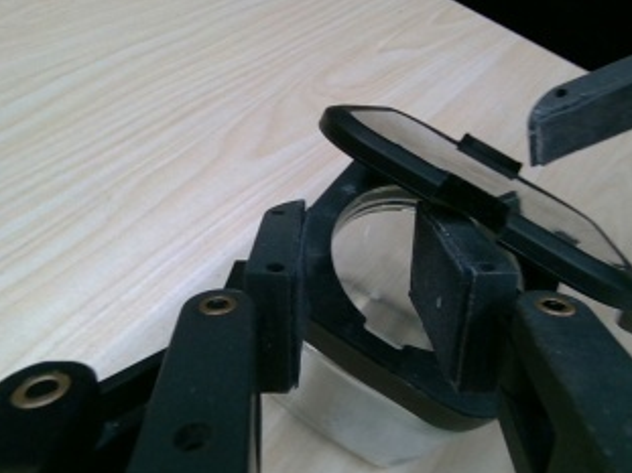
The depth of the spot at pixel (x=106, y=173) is 22.6 centimeters.
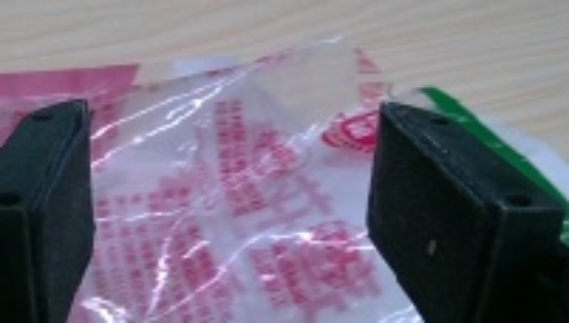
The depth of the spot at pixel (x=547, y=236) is 7.9 centimeters.
